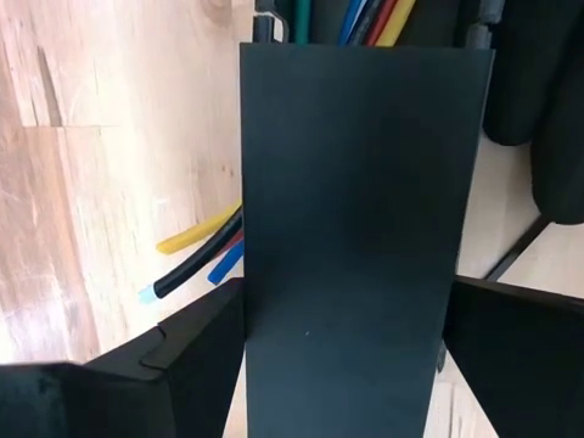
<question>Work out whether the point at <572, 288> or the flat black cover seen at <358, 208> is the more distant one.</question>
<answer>point at <572, 288></answer>
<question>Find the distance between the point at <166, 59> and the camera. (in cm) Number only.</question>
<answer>13.5</answer>
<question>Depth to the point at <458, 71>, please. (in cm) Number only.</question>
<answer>7.3</answer>
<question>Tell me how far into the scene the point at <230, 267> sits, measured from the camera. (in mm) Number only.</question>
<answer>143</answer>
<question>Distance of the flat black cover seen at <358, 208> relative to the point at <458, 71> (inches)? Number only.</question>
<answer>1.3</answer>
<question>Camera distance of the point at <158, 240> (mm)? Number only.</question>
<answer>155</answer>
